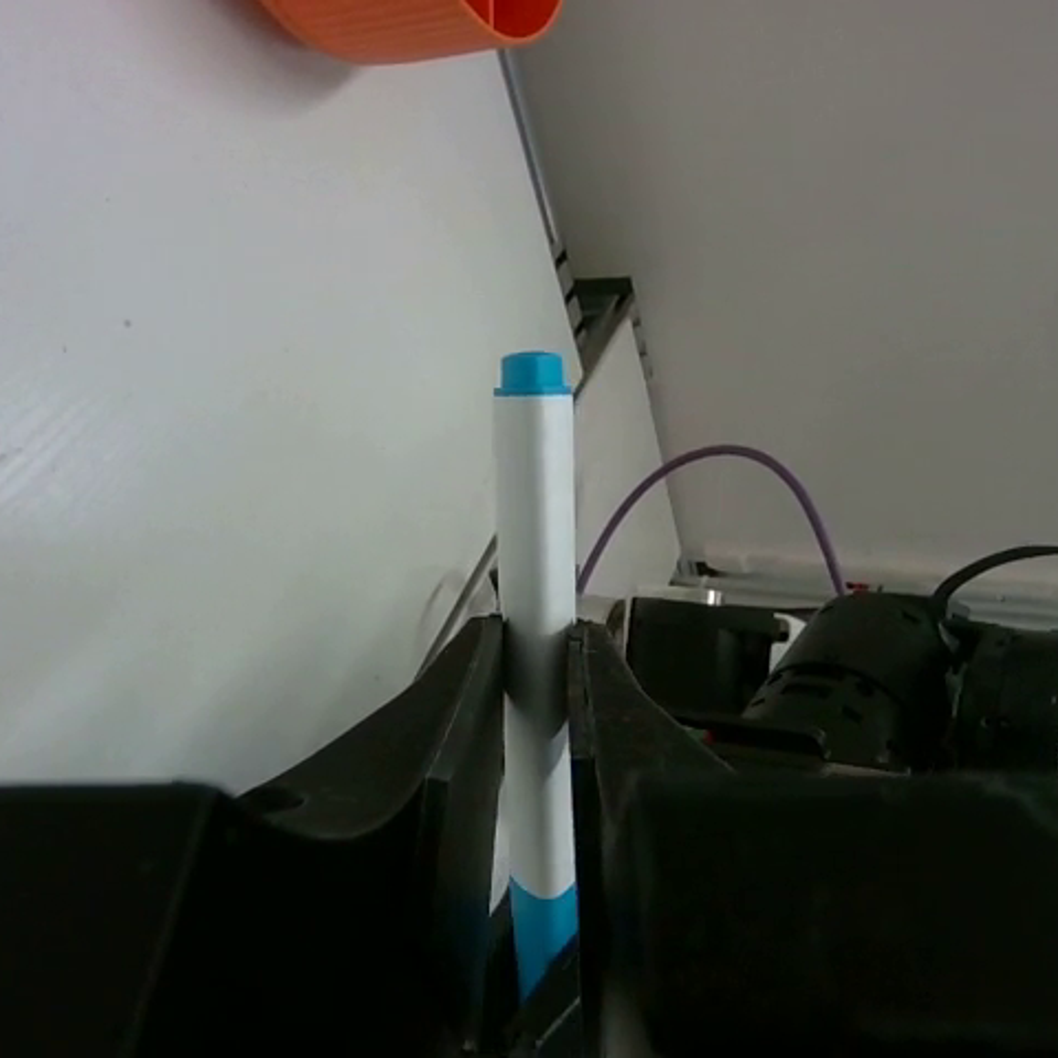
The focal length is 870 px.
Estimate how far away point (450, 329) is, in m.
0.475
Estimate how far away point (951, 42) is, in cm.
51.1
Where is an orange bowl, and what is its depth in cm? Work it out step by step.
Location: (373, 42)
Endpoints: (289, 31), (543, 31)
Size in the image = 543 − 289 = 254 px
Actual size ≈ 9.7 cm
Depth = focal length × actual size ÷ size in the image = 870 × 9.7 ÷ 254 = 33.2 cm
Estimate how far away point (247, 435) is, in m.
0.343
